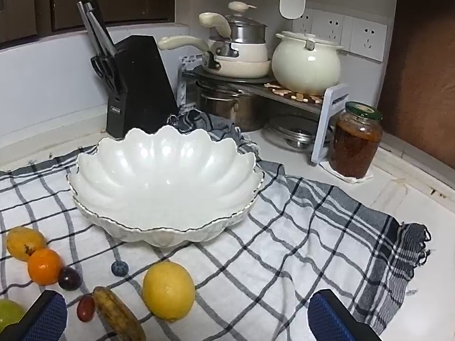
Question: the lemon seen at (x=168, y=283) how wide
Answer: 54 millimetres

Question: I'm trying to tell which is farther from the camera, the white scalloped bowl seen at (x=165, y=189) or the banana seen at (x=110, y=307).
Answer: the white scalloped bowl

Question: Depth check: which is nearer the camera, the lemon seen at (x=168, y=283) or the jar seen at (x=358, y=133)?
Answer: the lemon

